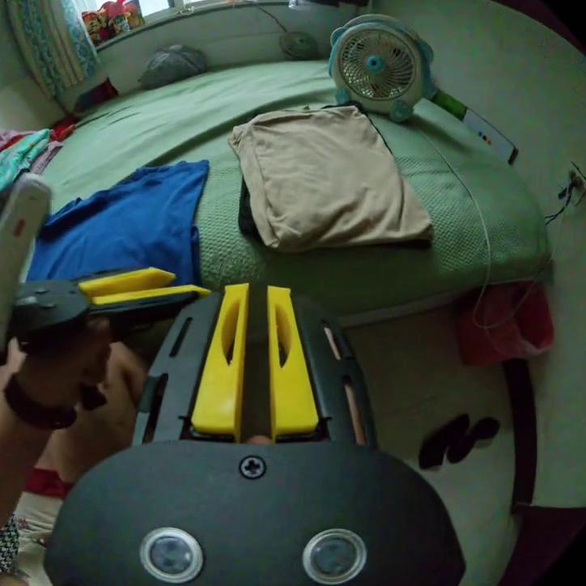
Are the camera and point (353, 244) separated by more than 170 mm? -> Yes
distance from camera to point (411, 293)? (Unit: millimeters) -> 354 mm, roughly.
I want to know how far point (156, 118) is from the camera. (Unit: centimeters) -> 56 cm.
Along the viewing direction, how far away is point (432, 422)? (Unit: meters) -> Roughly 0.66 m.
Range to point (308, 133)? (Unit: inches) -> Its depth is about 15 in.
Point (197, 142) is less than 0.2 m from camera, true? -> No
